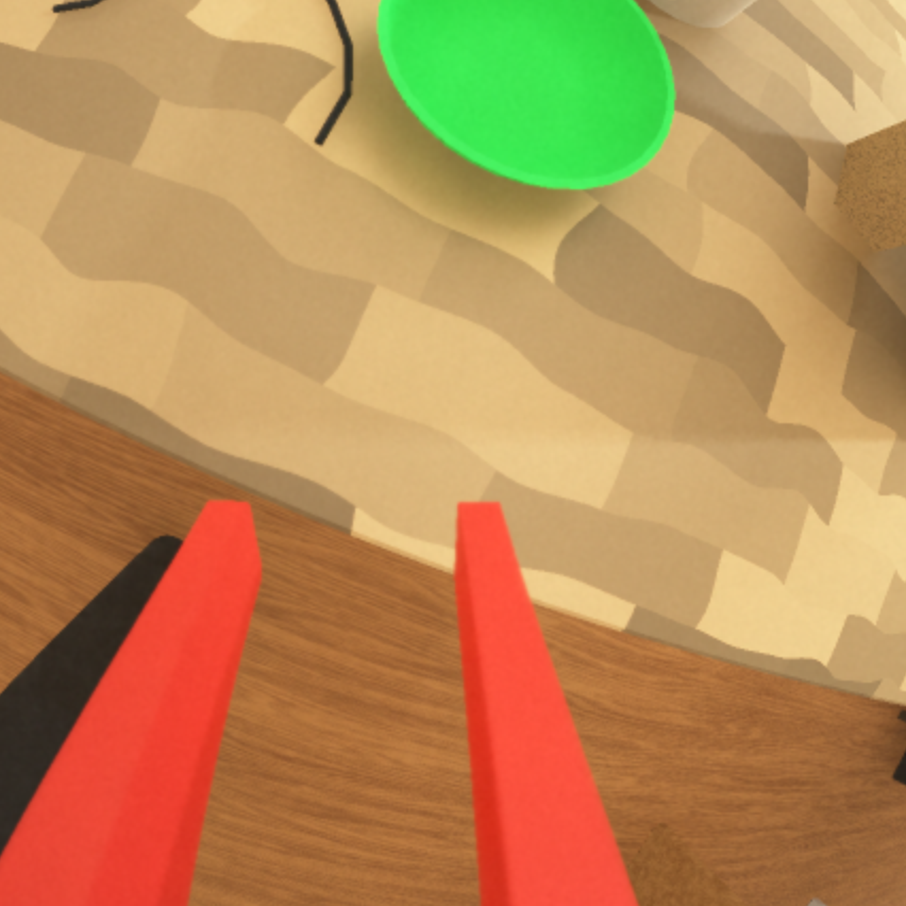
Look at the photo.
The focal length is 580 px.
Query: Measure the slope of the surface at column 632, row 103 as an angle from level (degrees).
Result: About 55 deg
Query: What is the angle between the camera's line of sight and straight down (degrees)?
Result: About 16 deg
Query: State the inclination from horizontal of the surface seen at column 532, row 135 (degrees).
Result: About 0 deg
